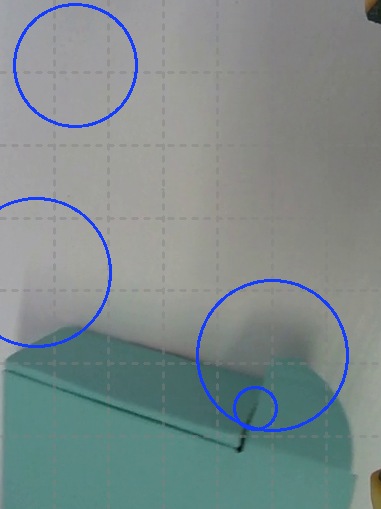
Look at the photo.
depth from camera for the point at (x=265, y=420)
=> Around 0.151 metres.
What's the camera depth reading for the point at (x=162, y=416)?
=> 0.154 metres.
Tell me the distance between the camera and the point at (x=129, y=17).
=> 0.182 metres.
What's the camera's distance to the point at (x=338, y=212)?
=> 0.166 metres, roughly.
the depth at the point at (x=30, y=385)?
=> 0.171 metres.
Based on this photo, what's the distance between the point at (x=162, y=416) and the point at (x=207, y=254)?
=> Around 0.068 metres.
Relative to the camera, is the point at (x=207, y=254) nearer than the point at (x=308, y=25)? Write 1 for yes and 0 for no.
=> 0
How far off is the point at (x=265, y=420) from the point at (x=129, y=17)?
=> Roughly 0.164 metres in a straight line.
